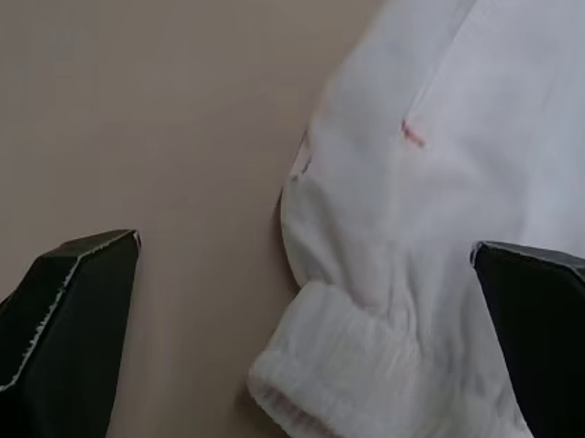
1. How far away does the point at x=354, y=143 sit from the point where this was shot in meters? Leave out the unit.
0.117
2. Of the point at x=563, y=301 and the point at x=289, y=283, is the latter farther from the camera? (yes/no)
Yes.
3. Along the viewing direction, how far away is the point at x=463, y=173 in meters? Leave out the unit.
0.124
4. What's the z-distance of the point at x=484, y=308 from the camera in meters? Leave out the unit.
0.103
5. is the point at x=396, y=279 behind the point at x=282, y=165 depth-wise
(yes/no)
No.
